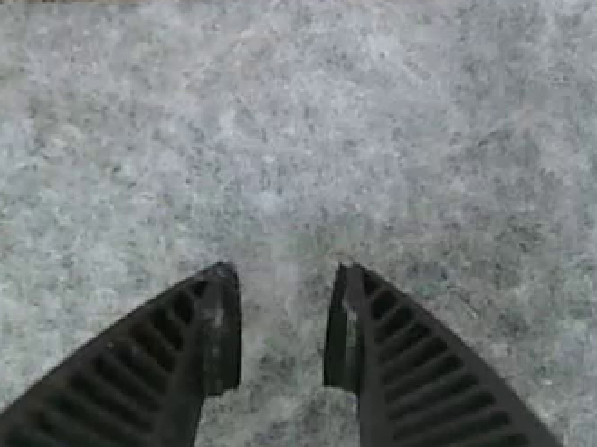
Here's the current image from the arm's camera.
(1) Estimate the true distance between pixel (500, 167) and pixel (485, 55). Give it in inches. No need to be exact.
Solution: 1
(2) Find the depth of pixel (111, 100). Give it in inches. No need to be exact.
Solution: 6
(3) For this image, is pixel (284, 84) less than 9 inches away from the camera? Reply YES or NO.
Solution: YES.
